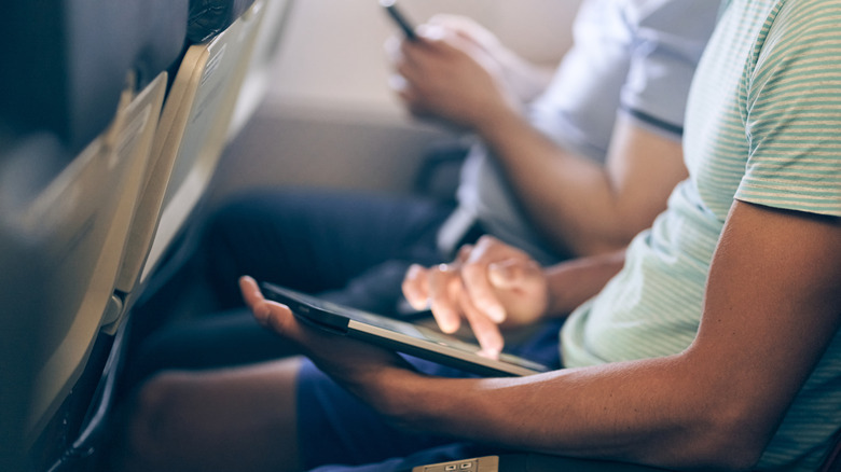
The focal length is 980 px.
sensor-to-tablet at 399,335 distance:
751 millimetres.
length of the tablet at 399,335:
230 millimetres.
